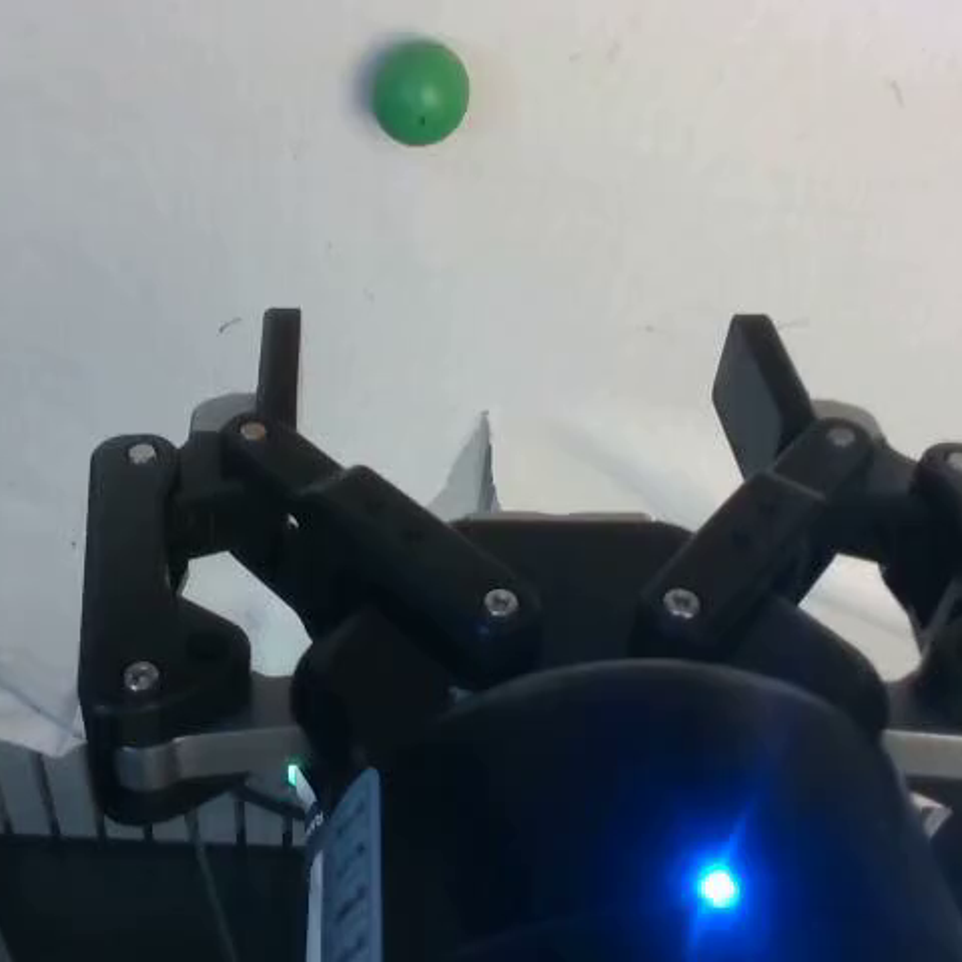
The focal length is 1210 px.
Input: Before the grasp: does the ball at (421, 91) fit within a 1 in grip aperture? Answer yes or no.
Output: no
